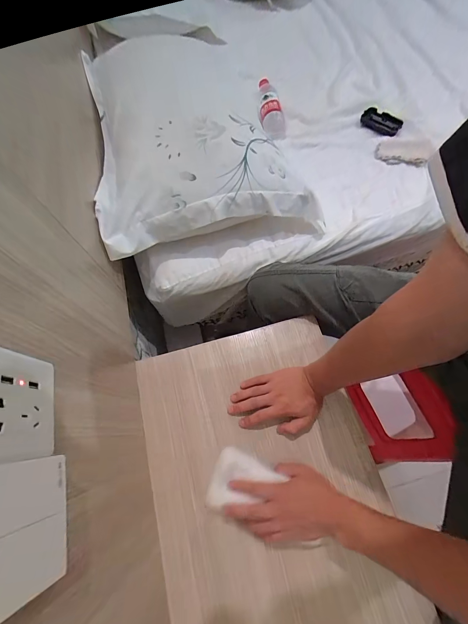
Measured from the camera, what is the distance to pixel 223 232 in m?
0.63

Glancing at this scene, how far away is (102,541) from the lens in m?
0.29

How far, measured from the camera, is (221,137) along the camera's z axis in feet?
1.75

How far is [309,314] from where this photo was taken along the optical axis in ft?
1.85

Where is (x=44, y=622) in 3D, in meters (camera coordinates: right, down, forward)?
(-0.139, 0.228, 0.201)

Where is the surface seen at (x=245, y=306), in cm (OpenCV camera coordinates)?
(3.3, -1.6, 80.0)

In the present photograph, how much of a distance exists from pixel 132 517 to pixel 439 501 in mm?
942

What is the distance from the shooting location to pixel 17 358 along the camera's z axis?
23.6 cm

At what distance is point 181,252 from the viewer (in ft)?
1.99

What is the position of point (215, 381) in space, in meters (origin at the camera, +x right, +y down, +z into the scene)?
(-0.037, 0.138, 0.540)

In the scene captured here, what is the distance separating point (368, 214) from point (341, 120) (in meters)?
0.35

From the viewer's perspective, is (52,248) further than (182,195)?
No

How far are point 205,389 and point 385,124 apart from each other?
873mm

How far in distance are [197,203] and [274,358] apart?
339mm

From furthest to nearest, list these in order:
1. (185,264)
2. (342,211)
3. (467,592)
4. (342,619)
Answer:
(342,211), (185,264), (342,619), (467,592)

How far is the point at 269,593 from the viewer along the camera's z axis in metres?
0.41

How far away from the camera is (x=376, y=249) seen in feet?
2.21

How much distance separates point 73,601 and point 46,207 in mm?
417

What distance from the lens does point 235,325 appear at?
1.05 m

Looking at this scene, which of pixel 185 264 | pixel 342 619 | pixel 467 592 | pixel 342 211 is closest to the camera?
pixel 467 592

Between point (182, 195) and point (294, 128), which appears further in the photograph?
point (294, 128)

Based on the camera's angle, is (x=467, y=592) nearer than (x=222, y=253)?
Yes

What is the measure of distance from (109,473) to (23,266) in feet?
0.88
